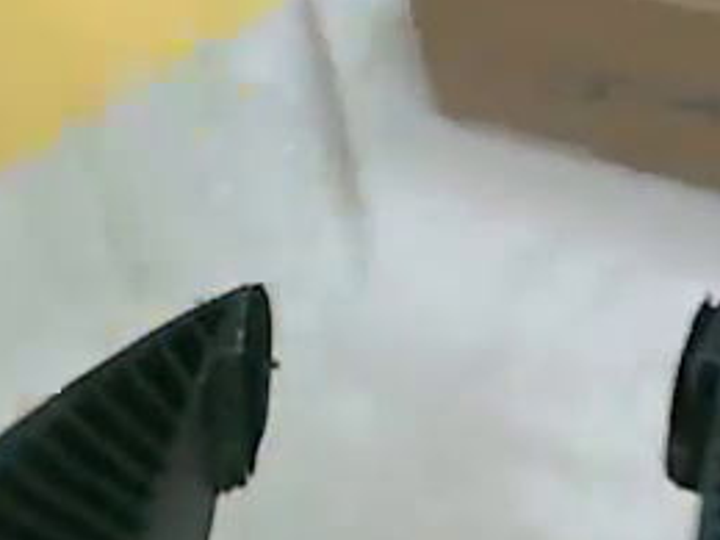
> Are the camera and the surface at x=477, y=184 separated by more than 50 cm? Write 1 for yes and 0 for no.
0
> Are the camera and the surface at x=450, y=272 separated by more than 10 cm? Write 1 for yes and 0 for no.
1
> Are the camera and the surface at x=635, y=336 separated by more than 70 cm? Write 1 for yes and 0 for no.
0
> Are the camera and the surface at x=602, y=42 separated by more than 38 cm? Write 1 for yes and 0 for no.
0
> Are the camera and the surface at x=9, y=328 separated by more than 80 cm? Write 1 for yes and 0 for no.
0
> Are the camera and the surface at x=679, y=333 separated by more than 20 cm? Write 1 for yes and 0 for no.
1
